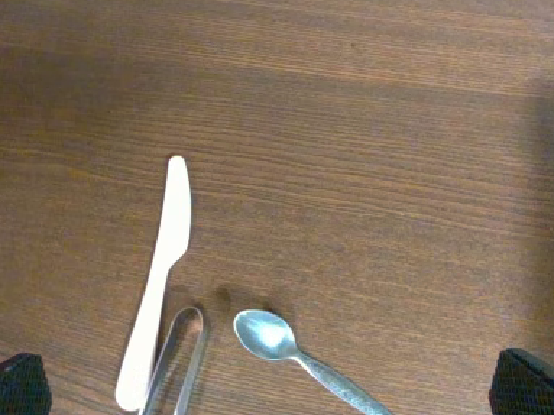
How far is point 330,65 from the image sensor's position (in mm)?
365

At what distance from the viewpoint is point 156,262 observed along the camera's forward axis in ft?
1.094

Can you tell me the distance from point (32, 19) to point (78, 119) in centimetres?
11.8

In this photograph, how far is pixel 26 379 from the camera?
0.288ft

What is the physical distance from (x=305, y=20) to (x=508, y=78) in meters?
0.161

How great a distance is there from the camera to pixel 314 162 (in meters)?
0.343

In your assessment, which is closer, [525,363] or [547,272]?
[525,363]

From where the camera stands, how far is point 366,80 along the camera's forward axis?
1.173 ft

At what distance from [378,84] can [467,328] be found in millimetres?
185

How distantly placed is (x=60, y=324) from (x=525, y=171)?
343 millimetres

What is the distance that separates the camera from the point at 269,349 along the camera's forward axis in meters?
0.305

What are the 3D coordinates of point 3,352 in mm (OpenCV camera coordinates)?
(-194, 103, 329)

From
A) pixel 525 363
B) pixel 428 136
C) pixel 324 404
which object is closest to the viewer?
pixel 525 363

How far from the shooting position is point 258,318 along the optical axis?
30.8 centimetres

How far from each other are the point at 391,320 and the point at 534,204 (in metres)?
0.125

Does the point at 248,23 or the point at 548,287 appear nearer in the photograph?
the point at 548,287

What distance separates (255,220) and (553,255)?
0.653 ft

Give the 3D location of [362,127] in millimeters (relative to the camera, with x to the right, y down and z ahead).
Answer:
(63, -59, 347)

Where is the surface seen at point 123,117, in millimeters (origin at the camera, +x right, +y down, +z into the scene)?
(-122, -72, 374)

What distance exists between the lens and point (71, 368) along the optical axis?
12.60 inches

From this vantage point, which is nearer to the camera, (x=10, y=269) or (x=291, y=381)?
(x=291, y=381)

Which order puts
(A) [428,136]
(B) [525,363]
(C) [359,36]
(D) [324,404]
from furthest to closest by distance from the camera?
(C) [359,36] > (A) [428,136] > (D) [324,404] > (B) [525,363]

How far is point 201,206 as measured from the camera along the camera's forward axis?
0.344m
